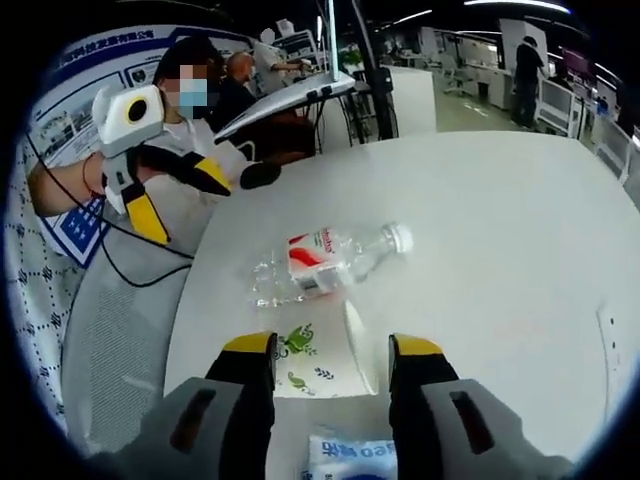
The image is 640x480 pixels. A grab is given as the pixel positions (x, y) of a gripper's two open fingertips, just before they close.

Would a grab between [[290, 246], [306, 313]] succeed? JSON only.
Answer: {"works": true}

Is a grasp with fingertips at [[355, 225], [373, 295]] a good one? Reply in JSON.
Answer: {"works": true}

